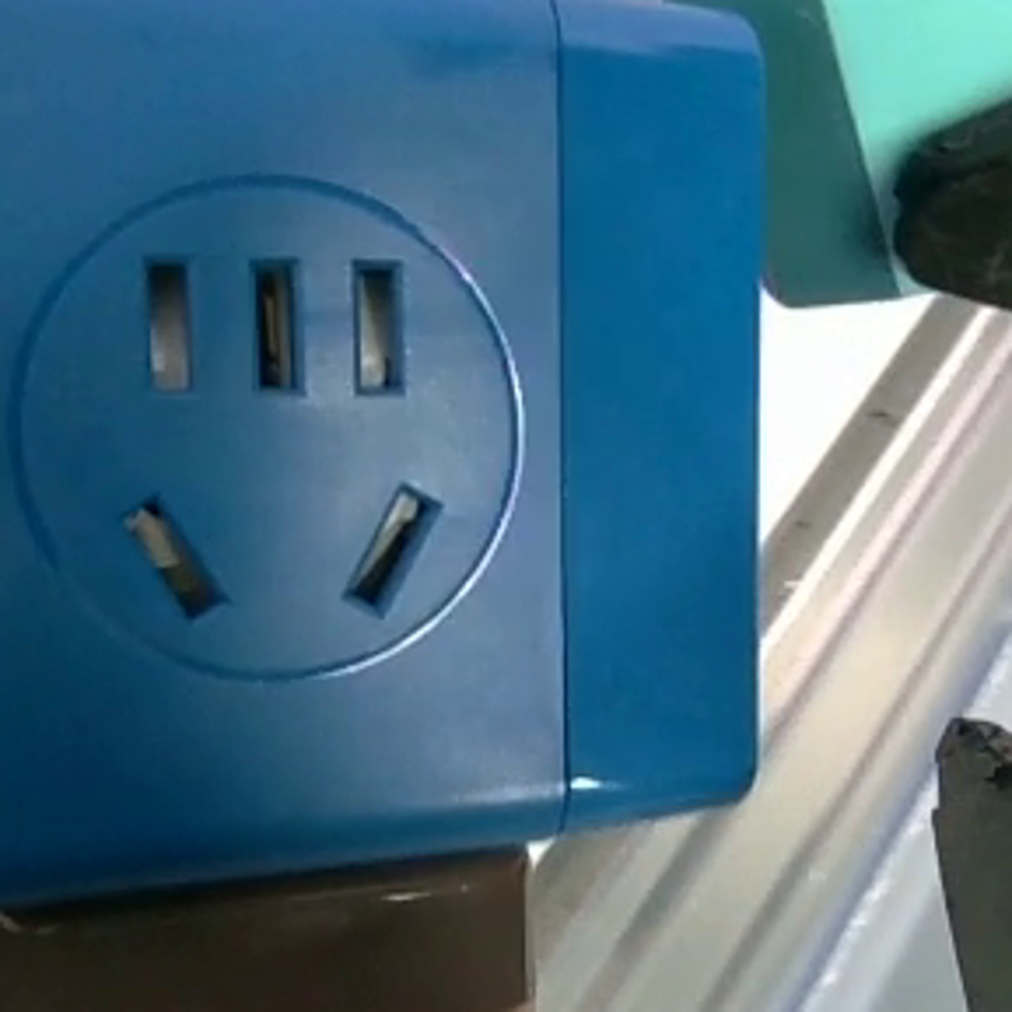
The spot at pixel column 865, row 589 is zero centimetres above the tabletop.
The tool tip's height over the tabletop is four centimetres.
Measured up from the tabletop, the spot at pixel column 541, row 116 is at seven centimetres.
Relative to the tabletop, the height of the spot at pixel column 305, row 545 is seven centimetres.
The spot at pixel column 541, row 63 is seven centimetres above the tabletop.
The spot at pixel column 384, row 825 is seven centimetres above the tabletop.
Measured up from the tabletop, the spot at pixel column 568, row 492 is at seven centimetres.
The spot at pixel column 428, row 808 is seven centimetres above the tabletop.
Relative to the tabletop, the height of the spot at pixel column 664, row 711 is eight centimetres.
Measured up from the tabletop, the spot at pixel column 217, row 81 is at six centimetres.
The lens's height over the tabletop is fourteen centimetres.
